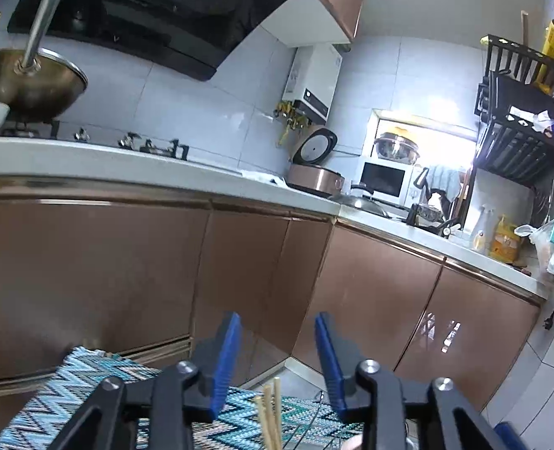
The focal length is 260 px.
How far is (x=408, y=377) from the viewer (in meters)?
0.76

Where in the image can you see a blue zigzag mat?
(77, 399)

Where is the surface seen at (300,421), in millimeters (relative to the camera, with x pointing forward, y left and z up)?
(313, -37, -307)

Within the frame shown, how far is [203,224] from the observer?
0.50 meters

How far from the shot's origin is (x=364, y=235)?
0.92m

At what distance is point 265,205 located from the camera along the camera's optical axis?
2.086 ft

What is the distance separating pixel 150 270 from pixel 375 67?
181.7 centimetres

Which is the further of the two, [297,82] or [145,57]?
[297,82]

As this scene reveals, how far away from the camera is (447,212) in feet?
3.61

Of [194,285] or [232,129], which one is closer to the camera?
[194,285]

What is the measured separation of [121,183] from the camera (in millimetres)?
338

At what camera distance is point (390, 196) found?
1.34 m

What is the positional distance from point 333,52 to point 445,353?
1.74m

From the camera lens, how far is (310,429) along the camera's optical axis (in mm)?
298

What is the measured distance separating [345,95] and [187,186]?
153.8 centimetres

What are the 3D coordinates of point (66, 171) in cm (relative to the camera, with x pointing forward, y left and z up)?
(25.5, 28.6, 8.2)

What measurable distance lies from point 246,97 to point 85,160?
106.6 cm

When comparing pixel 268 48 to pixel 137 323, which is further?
pixel 268 48
